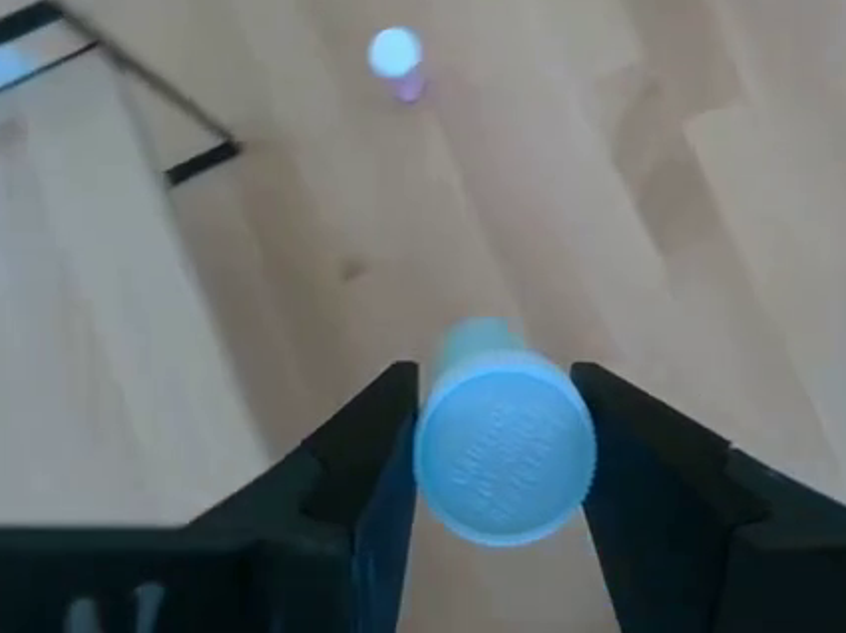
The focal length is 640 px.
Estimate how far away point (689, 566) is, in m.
0.068
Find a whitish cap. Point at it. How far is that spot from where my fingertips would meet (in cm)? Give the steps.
Where the fingertips would meet: at (501, 381), depth: about 10.9 cm
Whitish cap: at (502, 454), depth: about 8.4 cm
Ahead = object depth - fingertip depth = 8.4 - 10.9 = -2.5 cm
Right of the fingertips: about -0.2 cm
Down from the fingertips: about 0.5 cm
Distance = sqrt(ahead^2 + right^2 + down^2) = sqrt((-2.5)^2 + (-0.2)^2 + 0.5^2) = 2.6 cm
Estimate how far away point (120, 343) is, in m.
0.273
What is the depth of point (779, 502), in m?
0.059
